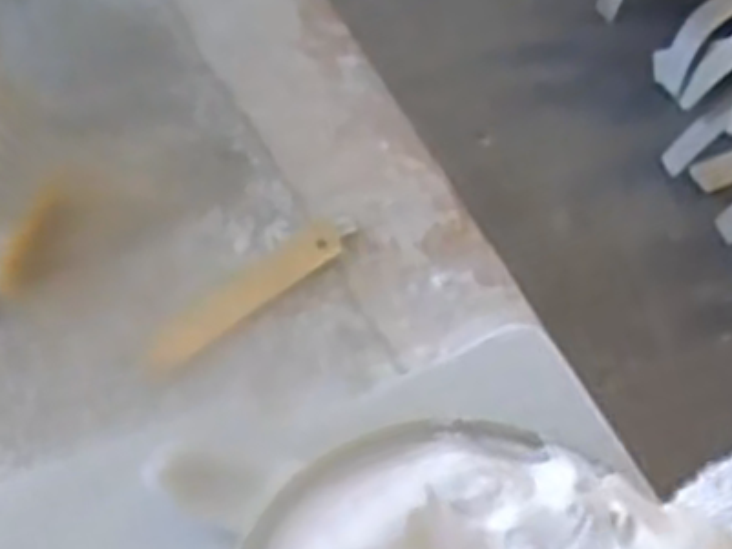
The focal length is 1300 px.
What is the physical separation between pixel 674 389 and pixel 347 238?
1.159 meters

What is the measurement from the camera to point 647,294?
5.334 ft

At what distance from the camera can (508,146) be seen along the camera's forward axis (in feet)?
5.324

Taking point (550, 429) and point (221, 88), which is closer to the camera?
point (550, 429)

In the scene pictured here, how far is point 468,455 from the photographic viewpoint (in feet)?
1.398

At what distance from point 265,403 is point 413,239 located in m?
0.105

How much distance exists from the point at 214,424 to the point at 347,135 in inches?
6.16

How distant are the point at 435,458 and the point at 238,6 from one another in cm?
25.5

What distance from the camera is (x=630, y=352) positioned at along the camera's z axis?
5.310ft

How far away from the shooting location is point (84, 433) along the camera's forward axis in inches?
18.04

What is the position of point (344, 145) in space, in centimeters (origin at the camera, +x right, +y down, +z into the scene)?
(-1.0, -5.5, 55.7)

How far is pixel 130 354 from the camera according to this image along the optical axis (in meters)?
0.477

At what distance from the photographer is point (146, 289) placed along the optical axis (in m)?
0.491

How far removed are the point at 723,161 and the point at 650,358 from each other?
250mm

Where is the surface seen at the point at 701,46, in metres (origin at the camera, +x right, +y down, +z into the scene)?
(0.399, -0.272, 1.602)

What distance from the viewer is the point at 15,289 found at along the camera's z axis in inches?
18.94

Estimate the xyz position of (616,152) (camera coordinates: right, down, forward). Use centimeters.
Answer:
(30.5, -15.0, 163.2)

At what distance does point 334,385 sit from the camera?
0.481 m

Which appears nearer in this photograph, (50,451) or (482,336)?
(50,451)

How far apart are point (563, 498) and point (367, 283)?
0.130 meters

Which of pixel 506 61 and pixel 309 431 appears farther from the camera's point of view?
pixel 506 61

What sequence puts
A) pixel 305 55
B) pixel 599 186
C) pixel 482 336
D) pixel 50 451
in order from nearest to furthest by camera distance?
pixel 50 451
pixel 482 336
pixel 305 55
pixel 599 186

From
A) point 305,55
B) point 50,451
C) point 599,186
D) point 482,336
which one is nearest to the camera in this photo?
point 50,451
